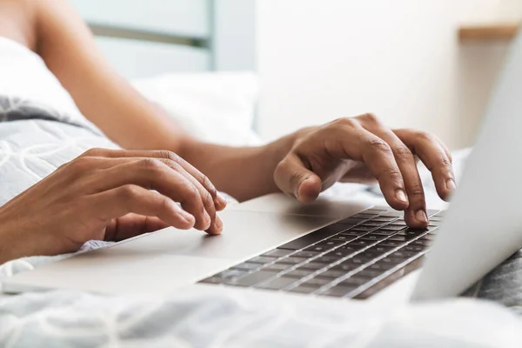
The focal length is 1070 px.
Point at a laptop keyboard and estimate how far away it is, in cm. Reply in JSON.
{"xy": [339, 257], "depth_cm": 90.0}
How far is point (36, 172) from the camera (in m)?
1.13
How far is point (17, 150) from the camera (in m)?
1.14
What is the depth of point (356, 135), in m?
1.15
